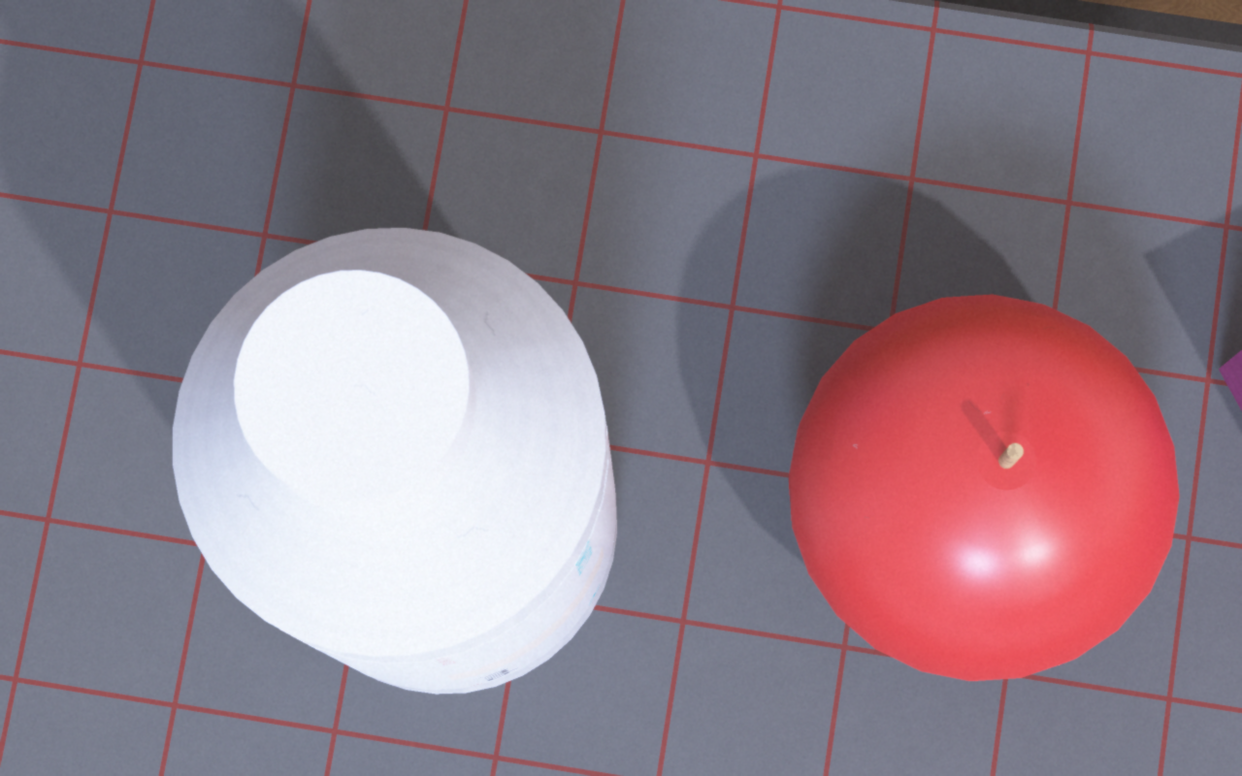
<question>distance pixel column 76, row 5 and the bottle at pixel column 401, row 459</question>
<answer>Roughly 19.7 centimeters.</answer>
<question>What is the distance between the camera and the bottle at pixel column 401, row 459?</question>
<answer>Roughly 31.1 centimeters.</answer>
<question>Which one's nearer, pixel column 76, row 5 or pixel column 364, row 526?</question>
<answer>Pixel column 364, row 526.</answer>
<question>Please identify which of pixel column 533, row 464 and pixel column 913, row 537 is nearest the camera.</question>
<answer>Pixel column 533, row 464.</answer>
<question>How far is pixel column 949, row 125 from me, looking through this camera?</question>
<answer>Roughly 46.5 centimeters.</answer>
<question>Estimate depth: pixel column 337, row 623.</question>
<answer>Roughly 34.5 centimeters.</answer>
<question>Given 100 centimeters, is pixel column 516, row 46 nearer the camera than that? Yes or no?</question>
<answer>Yes.</answer>
